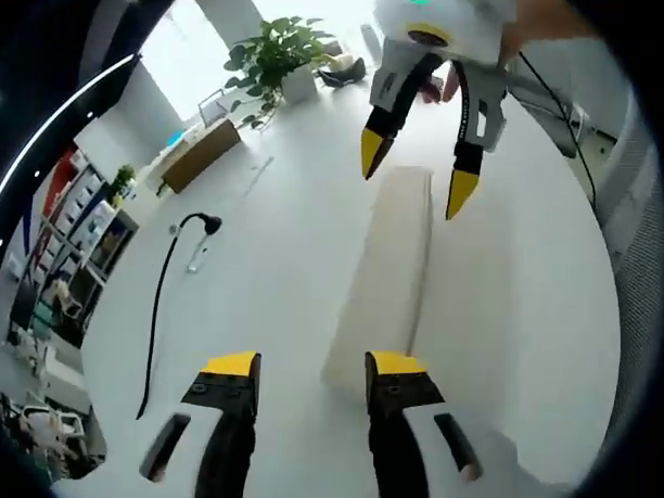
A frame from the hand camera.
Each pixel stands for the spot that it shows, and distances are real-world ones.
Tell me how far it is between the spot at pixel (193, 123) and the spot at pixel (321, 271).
403.6 cm
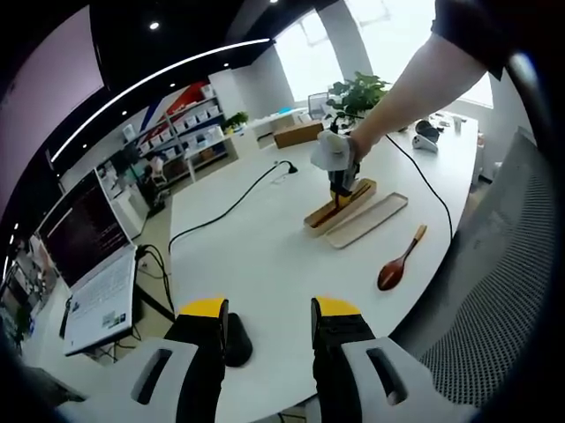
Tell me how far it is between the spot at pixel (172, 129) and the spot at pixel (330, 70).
417.0 cm
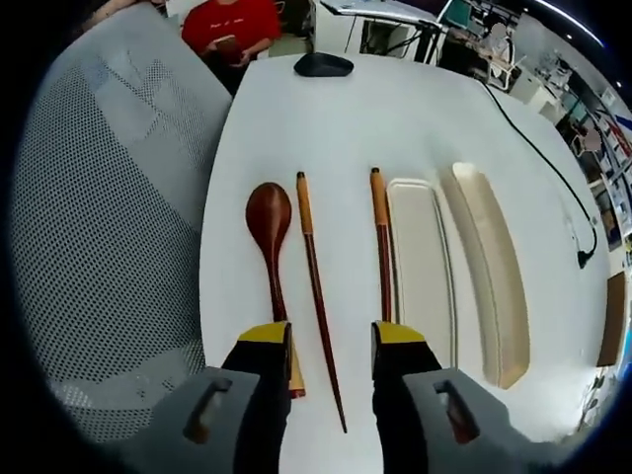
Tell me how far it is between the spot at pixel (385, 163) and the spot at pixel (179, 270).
23.5 cm
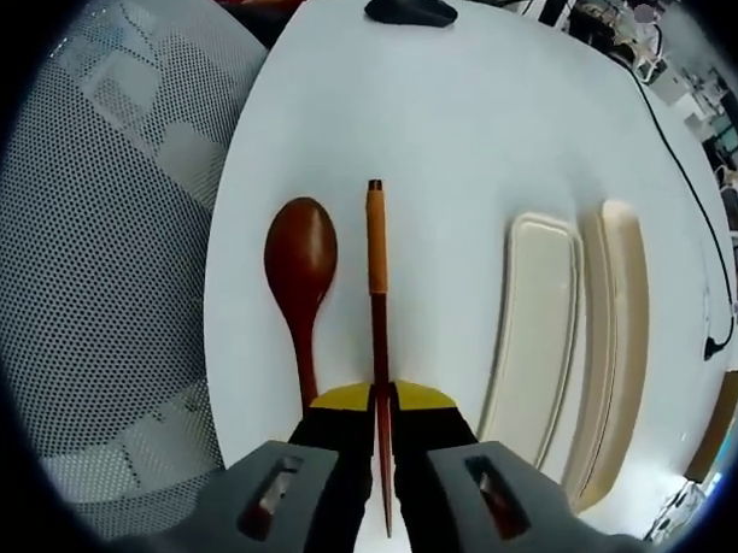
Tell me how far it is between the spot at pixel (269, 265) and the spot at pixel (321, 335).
4.5 cm
